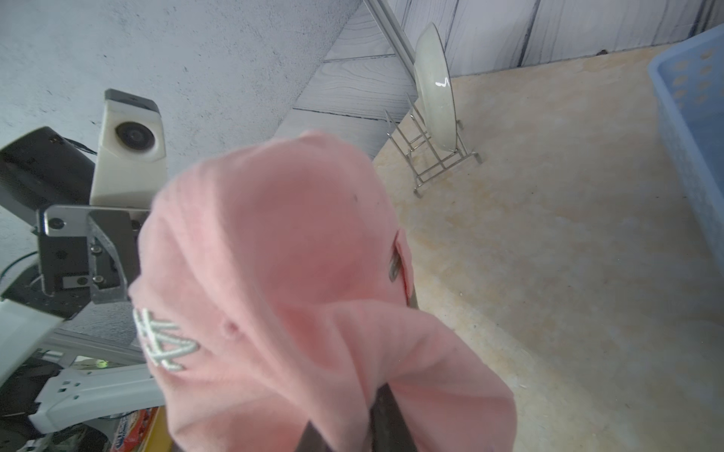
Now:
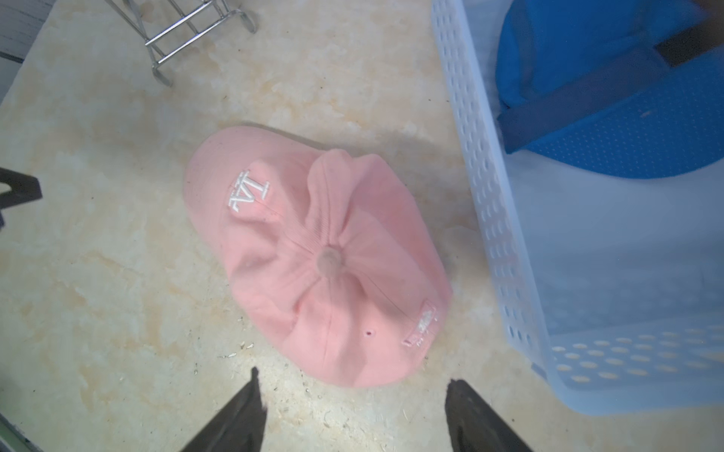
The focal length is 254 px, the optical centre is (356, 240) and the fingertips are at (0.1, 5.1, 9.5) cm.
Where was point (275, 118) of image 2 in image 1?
[489, 214]
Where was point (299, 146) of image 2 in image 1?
[507, 233]
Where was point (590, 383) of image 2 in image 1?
out of view
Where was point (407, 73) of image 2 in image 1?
[627, 177]
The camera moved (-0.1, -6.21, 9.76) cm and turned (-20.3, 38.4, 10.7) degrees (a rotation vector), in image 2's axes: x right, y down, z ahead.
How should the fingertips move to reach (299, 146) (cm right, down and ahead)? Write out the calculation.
Same point in image 1: (507, 233)
Lens distortion: small, but non-square pixels can throw off triangulation
Depth ≈ 23.9 cm
Right of the camera ≈ -5.4 cm
Down from the camera ≈ -8.3 cm
Offset = (right, down, depth) − fingertips = (-5.4, -8.3, 23.9) − (0.1, 5.1, 9.5) = (-5.5, -13.4, 14.4) cm
Would the fingertips close on that exact spot? no
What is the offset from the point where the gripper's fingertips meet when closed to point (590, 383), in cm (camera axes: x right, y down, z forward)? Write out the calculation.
Same point in image 1: out of view, so can't triangulate
Depth ≈ 14.1 cm
Right of the camera ≈ 13.1 cm
Down from the camera ≈ 7.4 cm
Offset = (right, down, depth) − fingertips = (13.1, 7.4, 14.1) − (0.1, 5.1, 9.5) = (13.0, 2.3, 4.6) cm
Would the fingertips close on that exact spot? no
